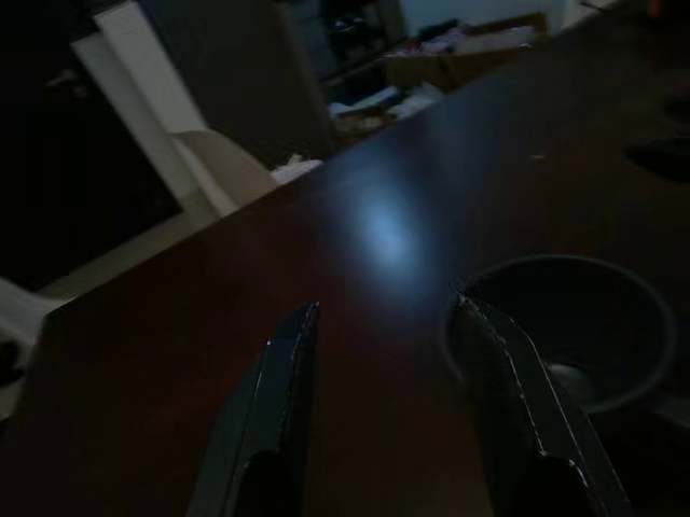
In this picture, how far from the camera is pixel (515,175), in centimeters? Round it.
approx. 41 centimeters

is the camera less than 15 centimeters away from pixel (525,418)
yes

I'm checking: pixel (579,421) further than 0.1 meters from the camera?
no

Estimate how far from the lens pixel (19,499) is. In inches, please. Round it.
approx. 12 inches

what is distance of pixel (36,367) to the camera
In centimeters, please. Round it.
approx. 45 centimeters

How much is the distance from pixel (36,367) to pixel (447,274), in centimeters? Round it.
approx. 43 centimeters

